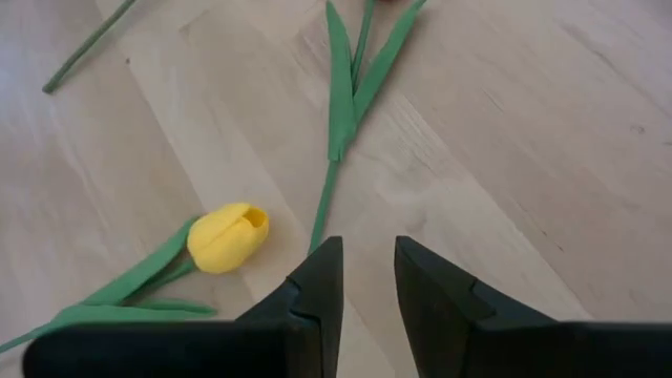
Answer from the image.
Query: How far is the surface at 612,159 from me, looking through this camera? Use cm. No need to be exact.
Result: 17 cm
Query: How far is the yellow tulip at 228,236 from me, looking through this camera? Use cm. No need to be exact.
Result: 17 cm
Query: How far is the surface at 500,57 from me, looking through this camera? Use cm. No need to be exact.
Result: 20 cm
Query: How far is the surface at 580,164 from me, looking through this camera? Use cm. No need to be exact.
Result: 18 cm
